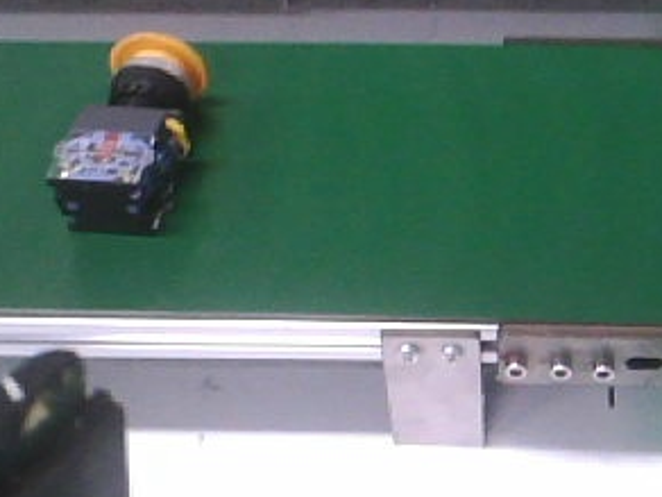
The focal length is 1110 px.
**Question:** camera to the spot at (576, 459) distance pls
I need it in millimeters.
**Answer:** 414 millimeters

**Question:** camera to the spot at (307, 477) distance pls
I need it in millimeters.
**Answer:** 424 millimeters

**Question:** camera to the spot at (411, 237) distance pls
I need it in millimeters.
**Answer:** 401 millimeters

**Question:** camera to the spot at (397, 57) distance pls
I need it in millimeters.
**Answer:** 464 millimeters

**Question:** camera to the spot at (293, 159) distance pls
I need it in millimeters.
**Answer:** 433 millimeters

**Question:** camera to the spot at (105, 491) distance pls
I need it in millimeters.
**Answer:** 119 millimeters

